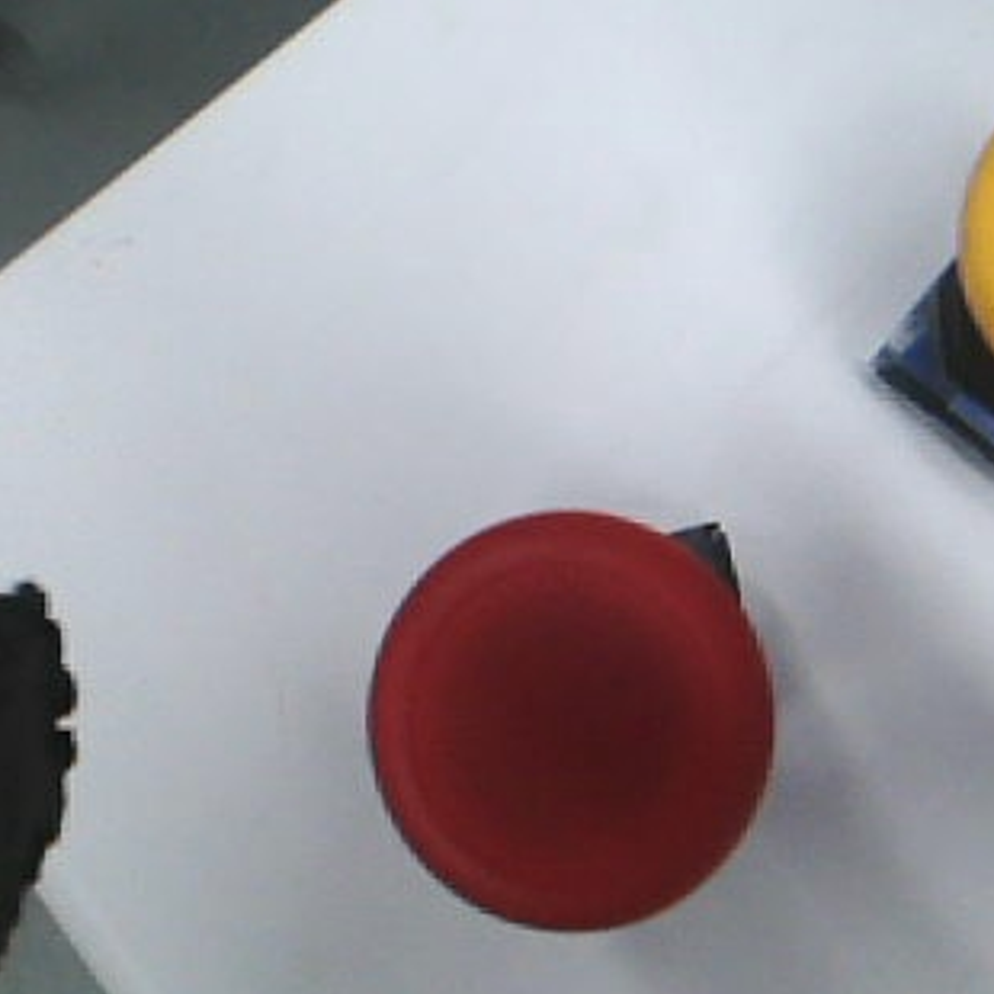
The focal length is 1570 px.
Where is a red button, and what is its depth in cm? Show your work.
Pixel: (569, 681)
Endpoints: (570, 514), (570, 928)
Size in pixels = 928 − 514 = 414 px
Physical size ≈ 3.7 cm
Distance = focal length × physical size ÷ size in pixels = 1570 × 3.7 ÷ 414 = 14.0 cm
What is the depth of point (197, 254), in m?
0.23
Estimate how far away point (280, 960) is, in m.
0.22
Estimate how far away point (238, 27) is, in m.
1.02
